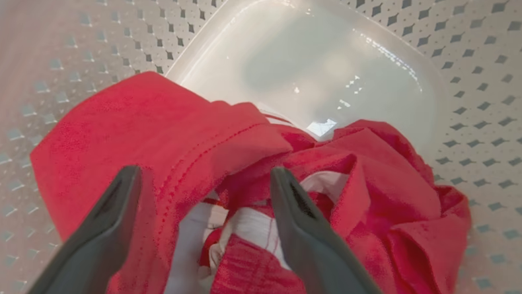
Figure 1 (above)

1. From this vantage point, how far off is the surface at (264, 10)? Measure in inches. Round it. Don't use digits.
Eleven inches
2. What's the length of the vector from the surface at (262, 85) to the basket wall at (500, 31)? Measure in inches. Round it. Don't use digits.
Six inches
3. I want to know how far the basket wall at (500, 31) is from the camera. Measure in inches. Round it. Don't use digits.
Eight inches
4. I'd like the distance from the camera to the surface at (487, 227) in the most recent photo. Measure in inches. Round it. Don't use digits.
Seven inches
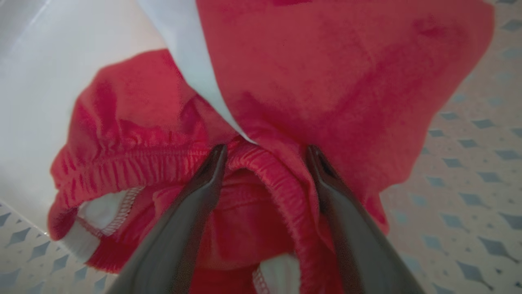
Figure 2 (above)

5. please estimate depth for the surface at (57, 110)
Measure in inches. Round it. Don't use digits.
Five inches
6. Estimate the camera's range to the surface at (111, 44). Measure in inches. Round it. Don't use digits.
Five inches
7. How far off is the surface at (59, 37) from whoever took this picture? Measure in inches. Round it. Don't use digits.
Five inches
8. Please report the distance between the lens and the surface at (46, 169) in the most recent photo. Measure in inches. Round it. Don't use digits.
Five inches
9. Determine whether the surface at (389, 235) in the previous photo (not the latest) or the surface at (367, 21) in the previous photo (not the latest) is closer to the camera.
The surface at (389, 235) in the previous photo (not the latest)
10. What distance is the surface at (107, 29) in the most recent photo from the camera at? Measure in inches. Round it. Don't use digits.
Five inches
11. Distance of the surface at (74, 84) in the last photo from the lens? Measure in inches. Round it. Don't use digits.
Five inches
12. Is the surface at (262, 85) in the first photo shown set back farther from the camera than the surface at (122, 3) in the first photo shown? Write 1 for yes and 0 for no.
1
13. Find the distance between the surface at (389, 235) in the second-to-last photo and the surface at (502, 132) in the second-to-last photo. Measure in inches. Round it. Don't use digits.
Four inches
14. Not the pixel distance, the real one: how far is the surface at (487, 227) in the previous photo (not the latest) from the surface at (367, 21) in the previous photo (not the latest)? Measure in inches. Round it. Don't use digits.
Six inches
